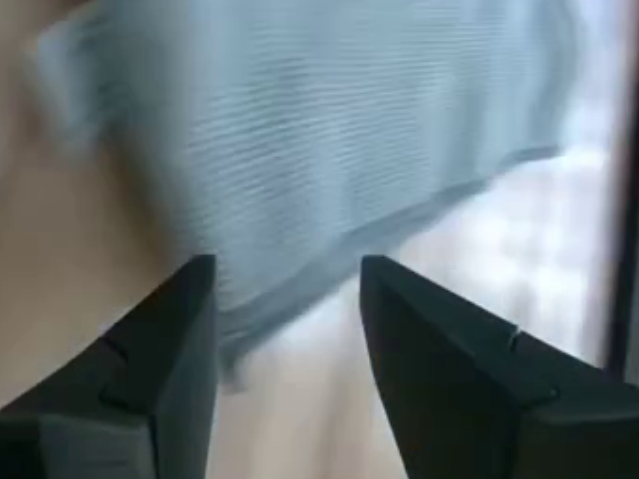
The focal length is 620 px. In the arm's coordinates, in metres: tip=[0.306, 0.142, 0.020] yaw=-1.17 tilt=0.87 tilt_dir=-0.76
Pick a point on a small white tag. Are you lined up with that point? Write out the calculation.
Small white tag: pixel (70, 76)
Spot straight below the gripper: (175, 259)
Gap right in the image ≈ -0.027 m
Gap up in the image ≈ 0.037 m
Image right, in the arm's axes = (cos(yaw), sin(yaw)) = (cos(-1.17), sin(-1.17)) = (0.390, -0.921)
Image up, in the arm's axes = (-sin(yaw), cos(yaw)) = (0.921, 0.390)
Move = gap right × image right + gap up × image up = -0.027 × (0.390, -0.921) + 0.037 × (0.921, 0.390) = (0.024, 0.039) m
New position = tip + move = (0.306, 0.142) + (0.024, 0.039) = (0.330, 0.181) m
Distance to move = √(0.024² + 0.039²) = 0.046 m
Lined up (within 0.02 m)? 0.046 ≥ 0.02, so no
